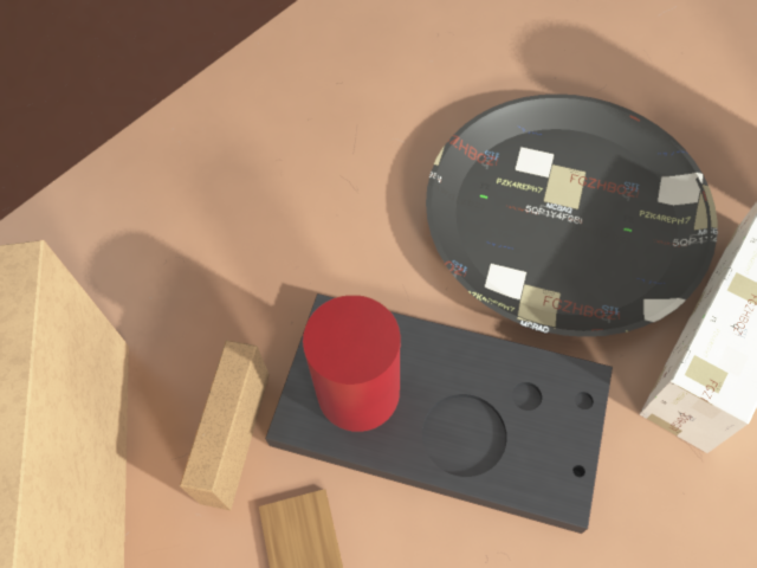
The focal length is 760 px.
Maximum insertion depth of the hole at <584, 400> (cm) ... 0.3
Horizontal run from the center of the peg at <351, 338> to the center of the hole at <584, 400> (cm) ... 11.2
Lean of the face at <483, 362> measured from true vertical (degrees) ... 90
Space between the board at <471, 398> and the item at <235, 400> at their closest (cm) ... 1.0
